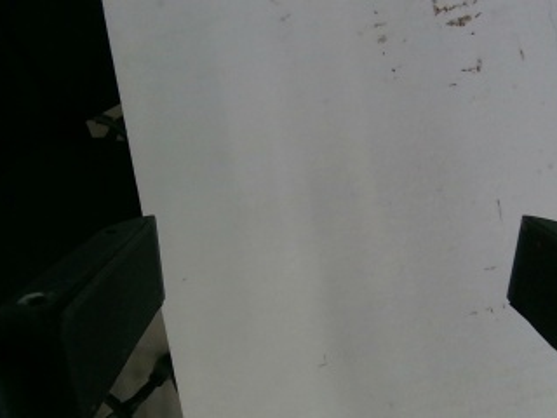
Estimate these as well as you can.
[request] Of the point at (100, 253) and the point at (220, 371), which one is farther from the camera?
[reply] point at (220, 371)
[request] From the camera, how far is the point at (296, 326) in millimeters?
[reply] 256
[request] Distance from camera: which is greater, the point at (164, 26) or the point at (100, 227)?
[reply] point at (100, 227)
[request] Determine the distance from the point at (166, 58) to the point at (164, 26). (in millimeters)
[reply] 22
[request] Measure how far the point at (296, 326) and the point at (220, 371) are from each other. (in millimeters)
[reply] 61
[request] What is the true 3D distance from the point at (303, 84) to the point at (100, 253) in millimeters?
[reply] 207
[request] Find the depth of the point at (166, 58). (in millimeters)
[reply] 264
